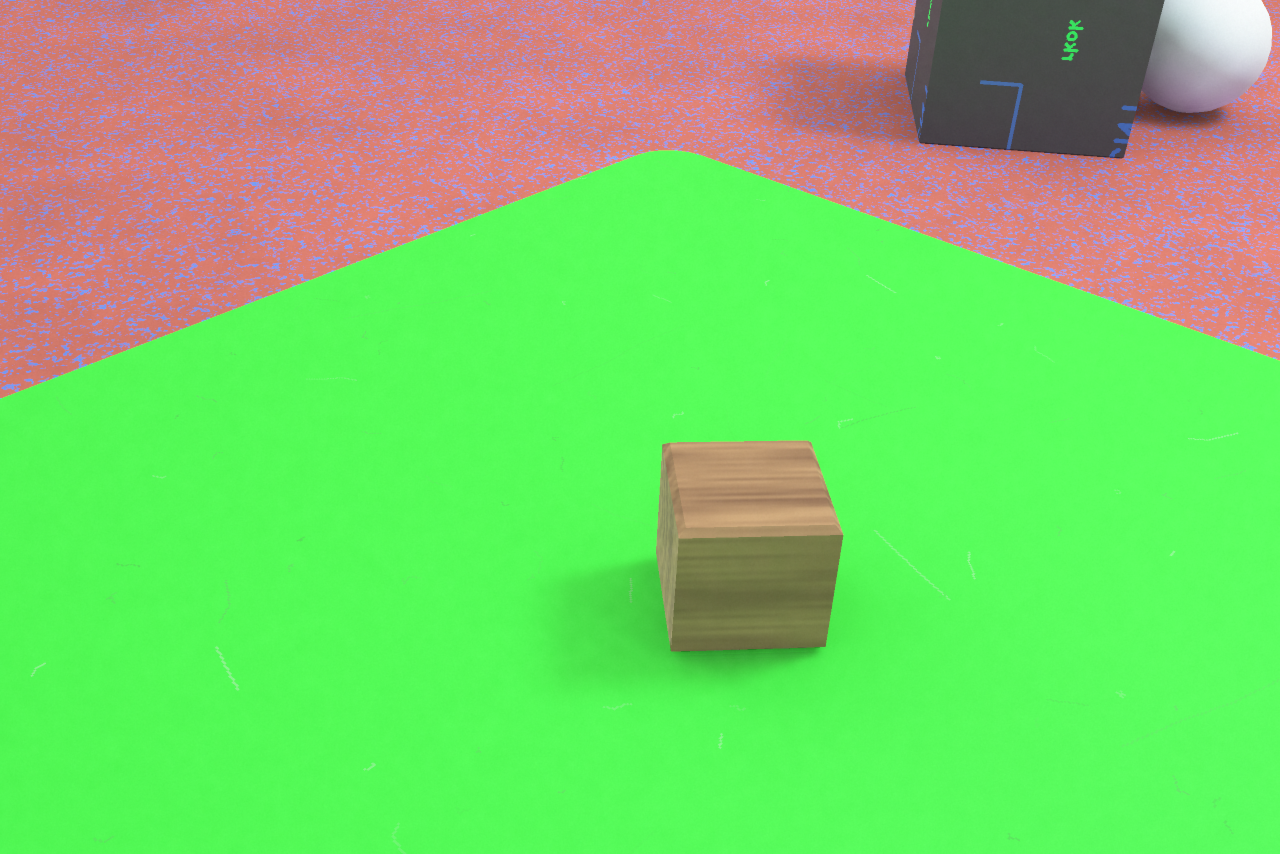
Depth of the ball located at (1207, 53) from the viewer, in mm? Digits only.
526
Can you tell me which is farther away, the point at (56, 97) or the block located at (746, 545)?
point at (56, 97)
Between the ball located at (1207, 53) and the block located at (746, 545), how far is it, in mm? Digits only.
391
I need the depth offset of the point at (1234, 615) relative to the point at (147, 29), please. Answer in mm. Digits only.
-324
